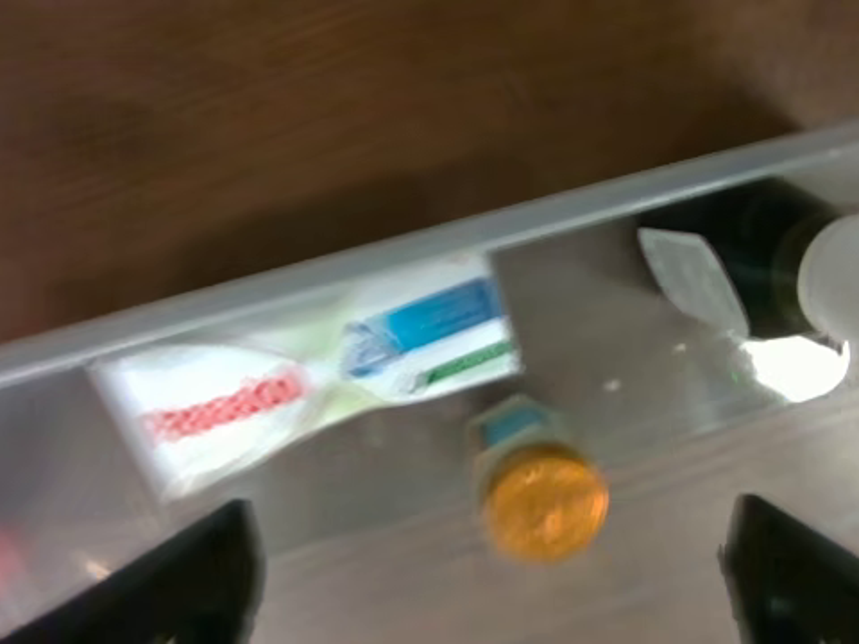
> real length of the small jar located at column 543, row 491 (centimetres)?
Roughly 6.2 cm at its longest.
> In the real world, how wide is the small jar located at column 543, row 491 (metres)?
I'd put it at 0.037 m.
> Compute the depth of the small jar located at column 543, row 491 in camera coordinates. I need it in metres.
Looks like 0.190 m.
